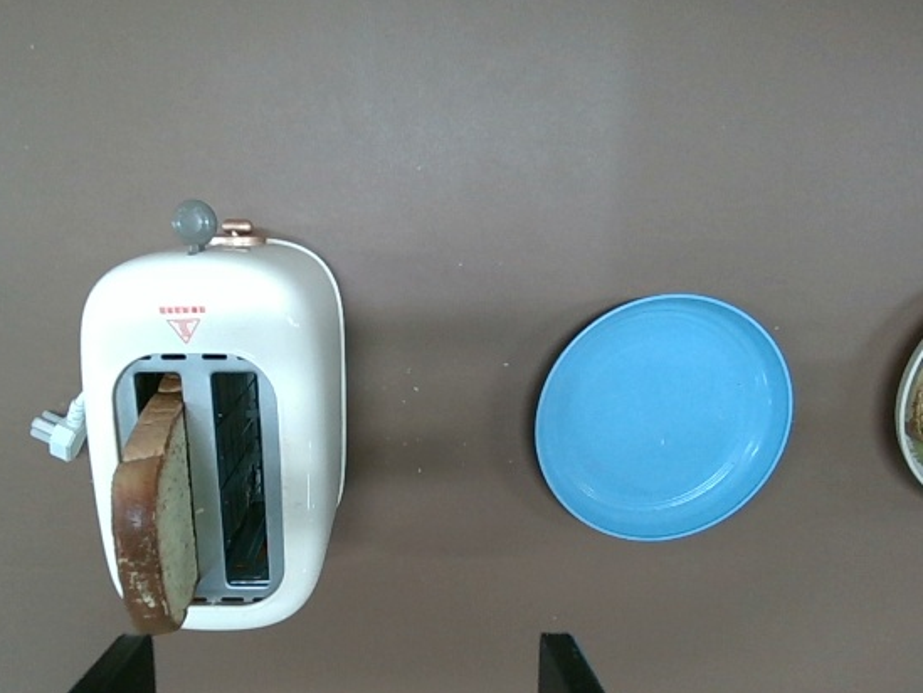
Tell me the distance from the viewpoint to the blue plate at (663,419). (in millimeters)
518 mm
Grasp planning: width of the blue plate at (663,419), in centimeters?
19.7 cm
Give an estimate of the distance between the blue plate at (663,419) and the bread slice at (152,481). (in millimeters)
395 mm
